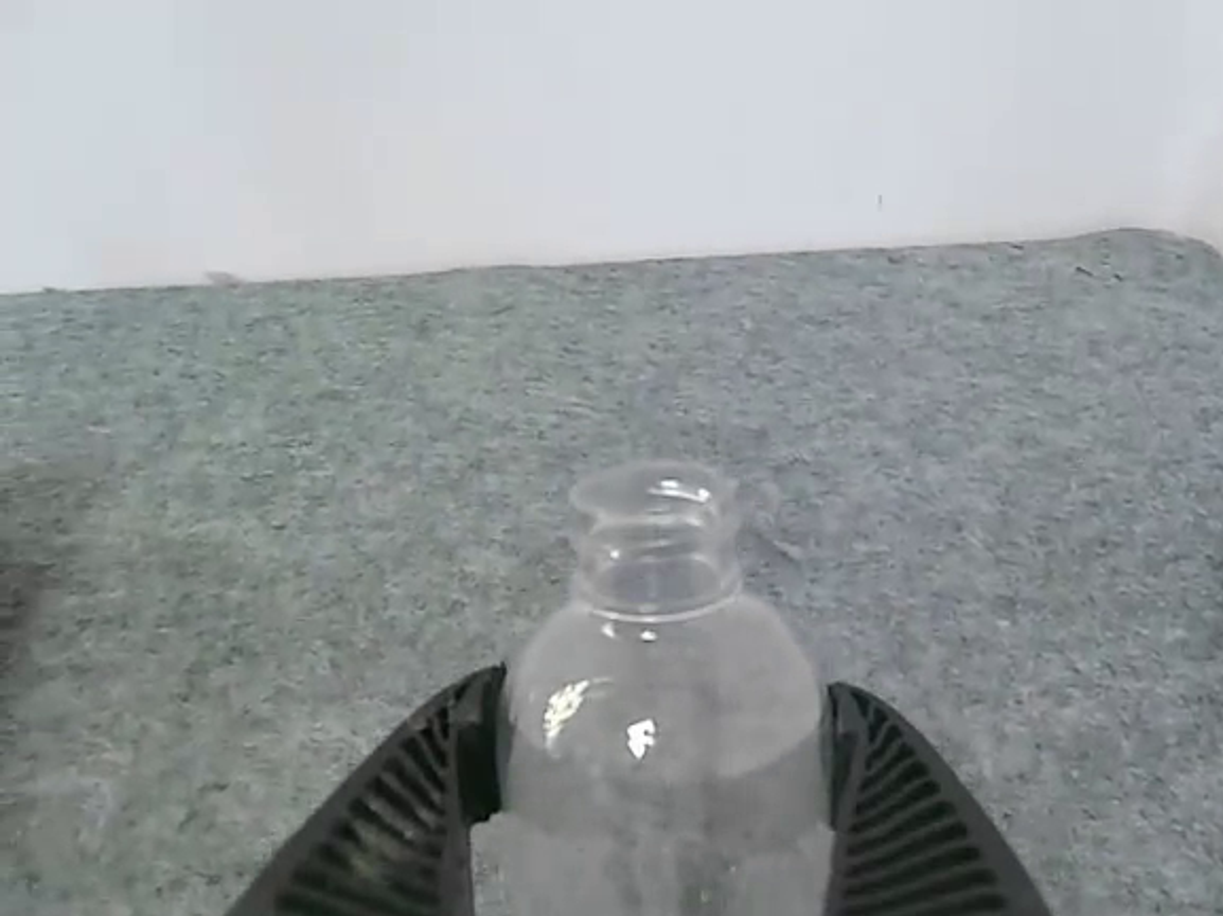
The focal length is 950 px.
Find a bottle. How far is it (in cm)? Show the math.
Location: (666, 732)
Edge pixels: (501, 740), (825, 740)
Apparent span = 825 - 501 = 324 px
Physical span ≈ 4.1 cm
Depth = focal length * physical span / apparent span = 950 * 4.1 / 324 = 12.0 cm
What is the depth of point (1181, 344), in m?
0.416
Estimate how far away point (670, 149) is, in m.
0.431
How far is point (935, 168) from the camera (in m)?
0.464
